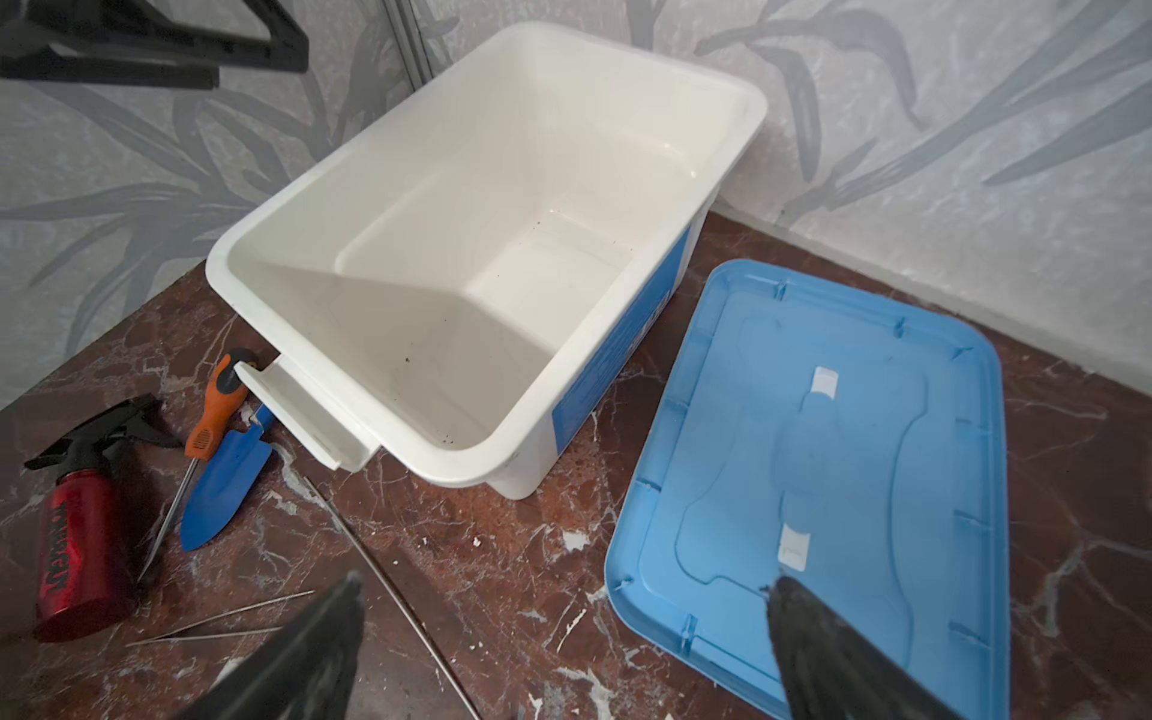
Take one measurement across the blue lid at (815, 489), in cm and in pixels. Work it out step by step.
Actual span ≈ 27.5 cm
Opposite edges: (630, 488), (1006, 491)
Span in pixels = √((1006 - 630)² + (491 - 488)²) = 376 px
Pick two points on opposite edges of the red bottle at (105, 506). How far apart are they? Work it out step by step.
Actual span ≈ 18.1 cm
Opposite edges: (101, 413), (111, 624)
Span in pixels = √((111 - 101)² + (624 - 413)²) = 211 px
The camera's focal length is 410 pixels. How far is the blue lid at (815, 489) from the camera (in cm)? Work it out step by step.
Distance from the camera = focal length × actual span / span in pixels = 410 × 27.5 / 376 = 30.0 cm
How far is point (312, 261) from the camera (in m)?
0.30
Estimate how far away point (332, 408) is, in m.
0.23
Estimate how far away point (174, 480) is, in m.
0.37
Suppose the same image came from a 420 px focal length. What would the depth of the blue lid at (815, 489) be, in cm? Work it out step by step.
Distance from the camera = focal length × actual span / span in pixels = 420 × 27.5 / 376 = 30.7 cm
